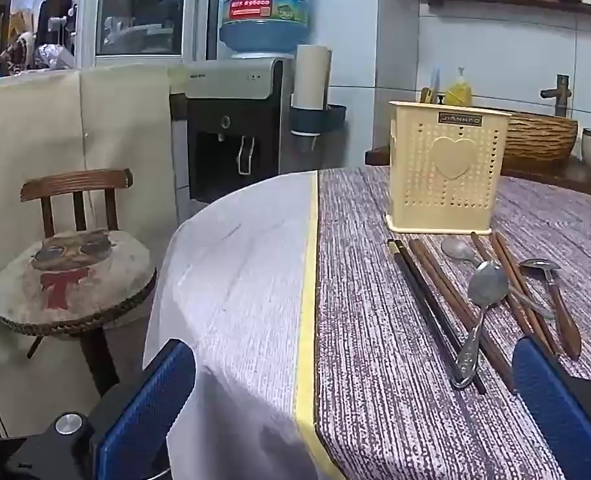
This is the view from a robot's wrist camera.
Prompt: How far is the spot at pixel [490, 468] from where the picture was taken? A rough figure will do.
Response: Along the camera's viewing axis, the spot at pixel [490, 468] is 154 mm out.

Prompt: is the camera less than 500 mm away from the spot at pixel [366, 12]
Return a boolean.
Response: false

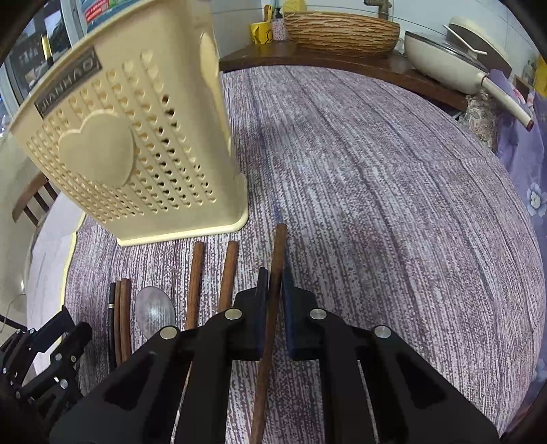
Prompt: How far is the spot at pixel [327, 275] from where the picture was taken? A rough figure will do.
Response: Along the camera's viewing axis, the spot at pixel [327, 275] is 131 mm out.

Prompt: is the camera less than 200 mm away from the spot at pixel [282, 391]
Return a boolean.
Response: true

